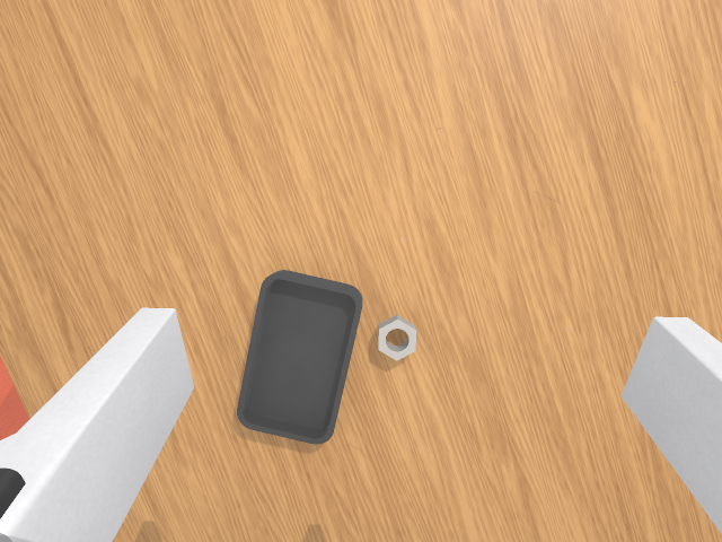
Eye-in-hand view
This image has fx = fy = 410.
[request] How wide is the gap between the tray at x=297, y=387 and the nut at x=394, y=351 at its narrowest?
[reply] 1.4 cm
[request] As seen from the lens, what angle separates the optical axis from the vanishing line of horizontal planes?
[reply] 82°
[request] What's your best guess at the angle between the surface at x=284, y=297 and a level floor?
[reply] 0°
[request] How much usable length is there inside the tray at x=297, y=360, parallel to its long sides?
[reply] 10.7 cm
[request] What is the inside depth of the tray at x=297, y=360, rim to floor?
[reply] 1.2 cm
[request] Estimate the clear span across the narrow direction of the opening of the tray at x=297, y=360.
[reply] 6.2 cm
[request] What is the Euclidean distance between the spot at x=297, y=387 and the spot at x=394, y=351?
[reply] 7.7 cm
